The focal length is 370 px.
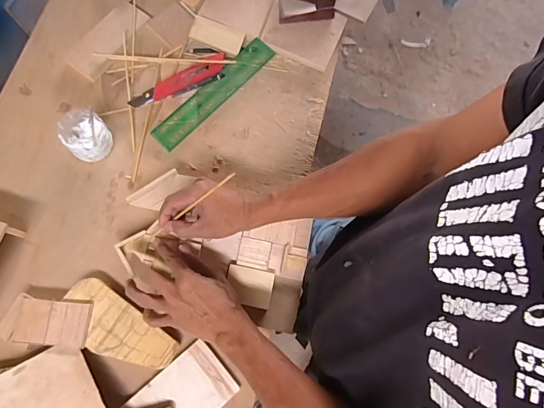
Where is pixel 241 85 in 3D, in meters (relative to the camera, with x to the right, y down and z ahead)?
(-0.054, -0.204, 0.635)

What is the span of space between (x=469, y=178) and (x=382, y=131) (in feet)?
4.368

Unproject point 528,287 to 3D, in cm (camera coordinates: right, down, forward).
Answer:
(14.2, 4.7, 22.0)

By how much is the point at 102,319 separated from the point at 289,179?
0.348 meters

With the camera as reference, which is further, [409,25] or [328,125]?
[409,25]

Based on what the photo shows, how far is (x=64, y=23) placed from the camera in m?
0.627

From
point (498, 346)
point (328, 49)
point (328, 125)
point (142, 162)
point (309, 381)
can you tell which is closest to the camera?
point (498, 346)

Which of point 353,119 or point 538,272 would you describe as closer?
point 538,272

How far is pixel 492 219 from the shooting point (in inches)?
9.32

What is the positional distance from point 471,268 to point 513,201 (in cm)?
5.1

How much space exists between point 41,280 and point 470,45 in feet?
6.220

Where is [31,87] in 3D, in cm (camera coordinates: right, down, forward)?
(-39.8, -19.4, 58.6)

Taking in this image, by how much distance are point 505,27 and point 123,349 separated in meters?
1.999

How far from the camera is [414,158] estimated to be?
390 mm

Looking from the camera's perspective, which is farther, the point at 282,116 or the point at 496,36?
the point at 496,36

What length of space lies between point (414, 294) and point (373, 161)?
163 millimetres

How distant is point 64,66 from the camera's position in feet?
1.968

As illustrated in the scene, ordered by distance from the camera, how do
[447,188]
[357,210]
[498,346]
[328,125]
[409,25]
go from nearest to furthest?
[498,346] → [447,188] → [357,210] → [328,125] → [409,25]

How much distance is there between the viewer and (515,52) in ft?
5.654

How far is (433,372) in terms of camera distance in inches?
10.27

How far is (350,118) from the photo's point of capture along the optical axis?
1.517 meters

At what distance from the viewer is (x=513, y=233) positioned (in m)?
0.225

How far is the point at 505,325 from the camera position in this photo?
0.693 feet
